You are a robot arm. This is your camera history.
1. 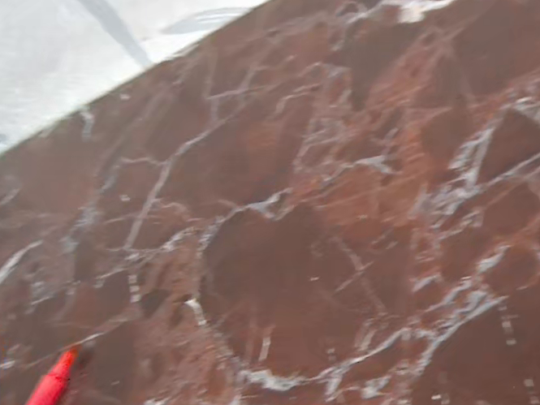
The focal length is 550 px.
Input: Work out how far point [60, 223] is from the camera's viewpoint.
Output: about 22.2 inches
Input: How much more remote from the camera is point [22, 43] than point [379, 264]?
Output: about 14.8 inches
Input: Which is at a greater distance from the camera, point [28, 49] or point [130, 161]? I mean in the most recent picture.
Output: point [28, 49]
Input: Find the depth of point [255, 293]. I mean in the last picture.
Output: about 13.8 inches
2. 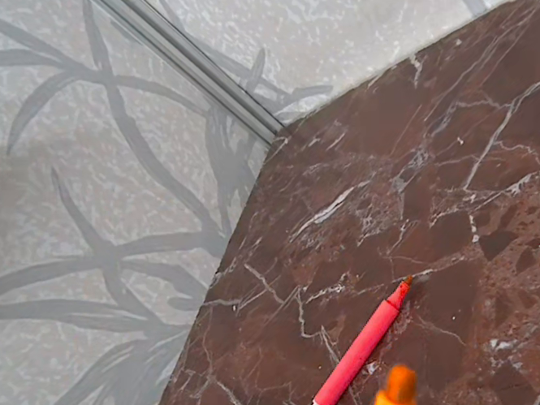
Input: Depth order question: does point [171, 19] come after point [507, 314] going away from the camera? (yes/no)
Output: yes
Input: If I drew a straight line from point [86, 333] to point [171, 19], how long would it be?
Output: about 16.4 inches
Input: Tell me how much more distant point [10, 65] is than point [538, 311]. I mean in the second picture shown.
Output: about 17.7 inches
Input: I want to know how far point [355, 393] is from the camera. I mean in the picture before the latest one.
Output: about 10.5 inches
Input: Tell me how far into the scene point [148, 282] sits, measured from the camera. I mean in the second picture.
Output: about 30.8 inches
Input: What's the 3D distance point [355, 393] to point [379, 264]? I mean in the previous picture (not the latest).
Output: about 2.7 inches
